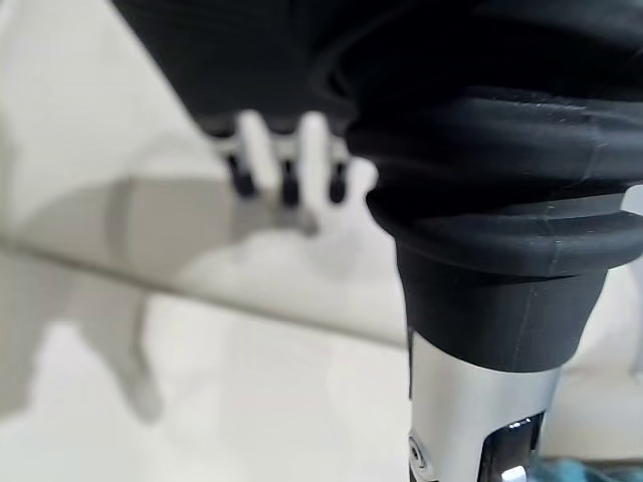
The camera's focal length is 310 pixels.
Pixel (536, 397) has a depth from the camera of 0.07 m.
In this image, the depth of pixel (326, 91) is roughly 0.07 m.
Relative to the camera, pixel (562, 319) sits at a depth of 0.06 m.
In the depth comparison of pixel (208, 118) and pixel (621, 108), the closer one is pixel (621, 108).
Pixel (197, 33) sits 0.06 m from the camera.
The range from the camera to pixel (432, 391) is 0.08 m.
